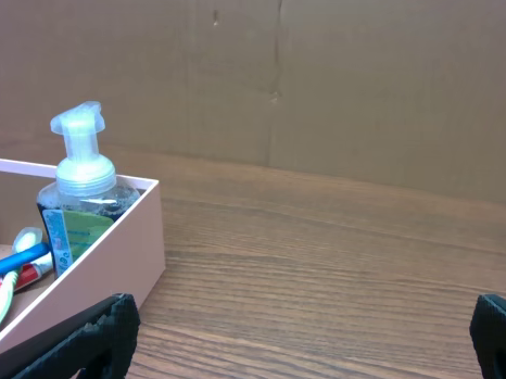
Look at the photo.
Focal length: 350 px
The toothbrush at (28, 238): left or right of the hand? left
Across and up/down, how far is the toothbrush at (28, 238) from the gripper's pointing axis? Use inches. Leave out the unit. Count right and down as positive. [-10.3, 4.4]
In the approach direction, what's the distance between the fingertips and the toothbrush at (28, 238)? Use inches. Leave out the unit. 8.2
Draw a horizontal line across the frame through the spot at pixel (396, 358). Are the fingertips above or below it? above
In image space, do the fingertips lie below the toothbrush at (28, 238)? yes
